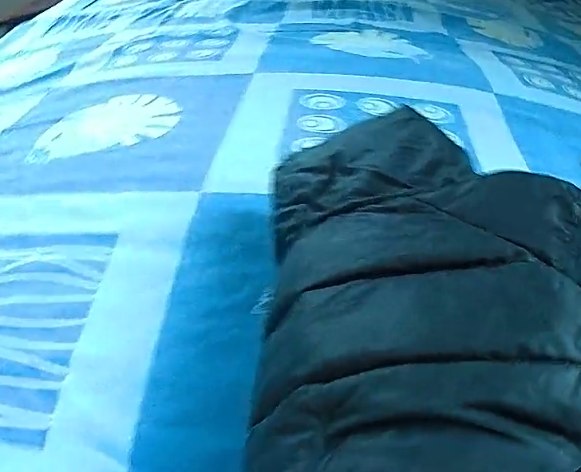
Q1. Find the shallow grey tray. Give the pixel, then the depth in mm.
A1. no shallow grey tray in this image

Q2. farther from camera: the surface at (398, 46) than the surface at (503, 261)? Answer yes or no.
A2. yes

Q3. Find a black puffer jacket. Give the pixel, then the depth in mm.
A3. (452, 365), 133 mm

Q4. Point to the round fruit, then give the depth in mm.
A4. round fruit not found

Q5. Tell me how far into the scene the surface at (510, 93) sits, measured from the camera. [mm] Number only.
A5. 484

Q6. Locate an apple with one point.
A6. apple not found

